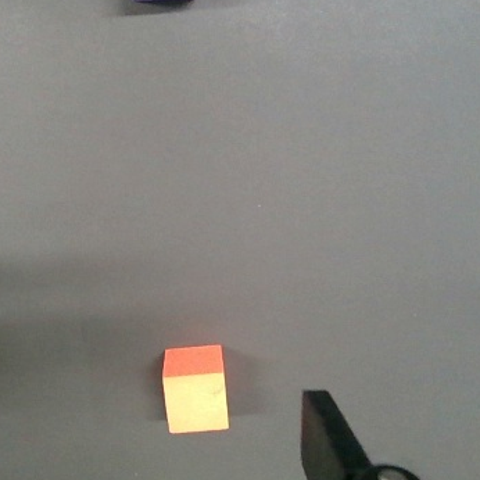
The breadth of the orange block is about 0.061 meters.
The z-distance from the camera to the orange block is 0.522 meters.
